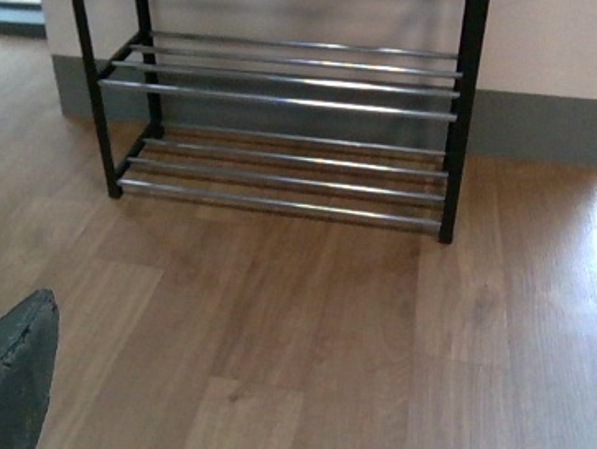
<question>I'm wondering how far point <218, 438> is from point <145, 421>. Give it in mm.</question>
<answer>approximately 85 millimeters</answer>
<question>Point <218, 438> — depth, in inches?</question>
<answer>approximately 28.2 inches</answer>
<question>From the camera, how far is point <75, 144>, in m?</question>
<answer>approximately 1.166 meters</answer>
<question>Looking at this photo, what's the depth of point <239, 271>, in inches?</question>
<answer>approximately 35.7 inches</answer>
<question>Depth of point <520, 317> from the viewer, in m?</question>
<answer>approximately 0.837 meters</answer>
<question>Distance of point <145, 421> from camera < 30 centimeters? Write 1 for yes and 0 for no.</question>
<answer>0</answer>
